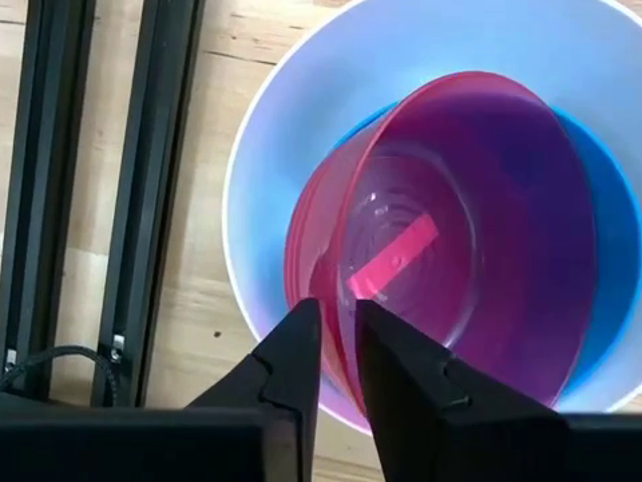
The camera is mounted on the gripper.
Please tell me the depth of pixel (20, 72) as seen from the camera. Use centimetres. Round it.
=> 21
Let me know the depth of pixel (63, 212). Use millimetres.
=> 209
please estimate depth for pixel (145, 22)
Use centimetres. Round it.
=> 19
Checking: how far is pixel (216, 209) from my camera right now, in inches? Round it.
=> 8
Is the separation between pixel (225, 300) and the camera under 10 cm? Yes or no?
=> no
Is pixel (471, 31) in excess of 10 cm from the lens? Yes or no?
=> yes
